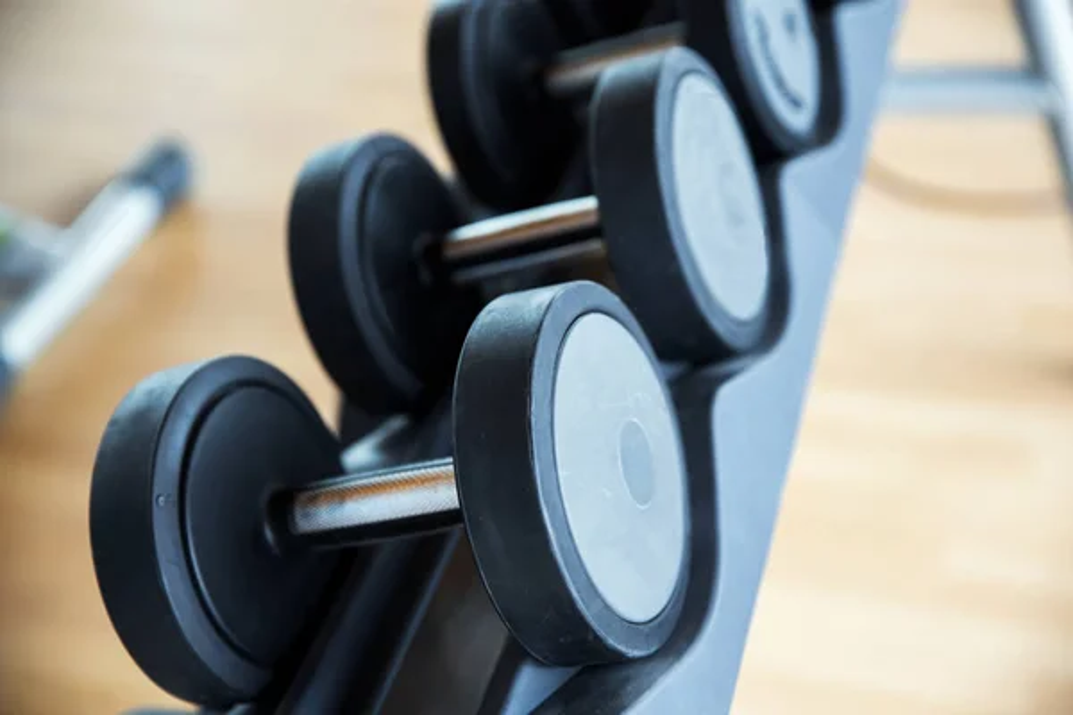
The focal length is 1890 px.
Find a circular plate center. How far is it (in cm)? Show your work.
Location: (617, 467)
Endpoints: (592, 313), (646, 621)
Apparent size = sqrt((646 - 592)^2 + (621 - 313)^2) = 313 px
Real size ≈ 12.7 cm
Depth = focal length * real size / apparent size = 1890 * 12.7 / 313 = 76.7 cm
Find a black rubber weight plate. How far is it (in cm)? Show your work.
Location: (530, 479)
Endpoints: (505, 297), (566, 662)
Apparent size = sqrt((566 - 505)^2 + (662 - 297)^2) = 370 px
Real size ≈ 14.2 cm
Depth = focal length * real size / apparent size = 1890 * 14.2 / 370 = 72.5 cm
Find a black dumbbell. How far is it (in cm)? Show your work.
Location: (514, 487)
Endpoints: (95, 546), (680, 454)
Apparent size = sqrt((680 - 95)^2 + (546 - 454)^2) = 592 px
Real size ≈ 24.0 cm
Depth = focal length * real size / apparent size = 1890 * 24.0 / 592 = 76.6 cm
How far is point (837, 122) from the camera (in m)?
1.017
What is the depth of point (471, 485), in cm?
71.8
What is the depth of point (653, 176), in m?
0.837
